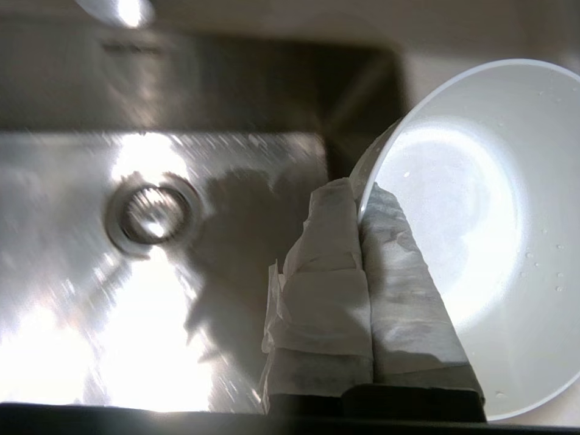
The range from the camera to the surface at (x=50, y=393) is 44 cm.
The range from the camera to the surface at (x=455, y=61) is 39 cm.
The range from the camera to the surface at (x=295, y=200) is 55 cm.
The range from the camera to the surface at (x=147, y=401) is 46 cm.
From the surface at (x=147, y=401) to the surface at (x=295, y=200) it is 30 cm.
